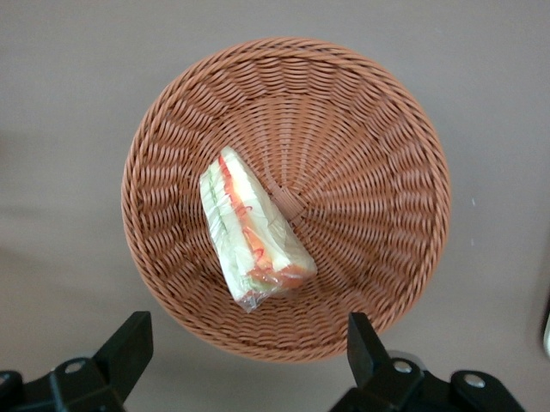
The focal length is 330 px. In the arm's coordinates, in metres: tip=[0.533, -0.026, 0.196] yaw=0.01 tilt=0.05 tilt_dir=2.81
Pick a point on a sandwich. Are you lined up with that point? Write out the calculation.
Sandwich: at (253, 228)
Spot straight below the gripper: (264, 272)
Gap right in the picture ≈ -0.009 m
Gap up in the picture ≈ 0.026 m
Picture right, in the arm's axes = (cos(yaw), sin(yaw)) = (cos(0.01), sin(0.01)) = (1.000, 0.010)
Picture up, in the arm's axes = (-sin(yaw), cos(yaw)) = (-0.010, 1.000)
Move = gap right × picture right + gap up × picture up = -0.009 × (1.000, 0.010) + 0.026 × (-0.010, 1.000) = (-0.009, 0.026) m
Target = tip + move = (0.533, -0.026) + (-0.009, 0.026) = (0.524, 0.000) m
Distance to move = √((-0.009)² + 0.026²) = 0.028 m
Lined up (within 0.02 m)? 0.028 ≥ 0.02, so no
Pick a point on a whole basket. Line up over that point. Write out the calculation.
Whole basket: at (378, 172)
Spot straight below the gripper: (264, 272)
Gap right in the picture ≈ 0.104 m
Gap up in the picture ≈ 0.063 m
Picture right, in the arm's axes = (cos(yaw), sin(yaw)) = (cos(0.01), sin(0.01)) = (1.000, 0.010)
Picture up, in the arm's axes = (-sin(yaw), cos(yaw)) = (-0.010, 1.000)
Move = gap right × picture right + gap up × picture up = 0.104 × (1.000, 0.010) + 0.063 × (-0.010, 1.000) = (0.103, 0.064) m
Target = tip + move = (0.533, -0.026) + (0.103, 0.064) = (0.636, 0.038) m
Distance to move = √(0.103² + 0.064²) = 0.121 m
Lined up already (within 0.02 m)? 0.121 ≥ 0.02, so no
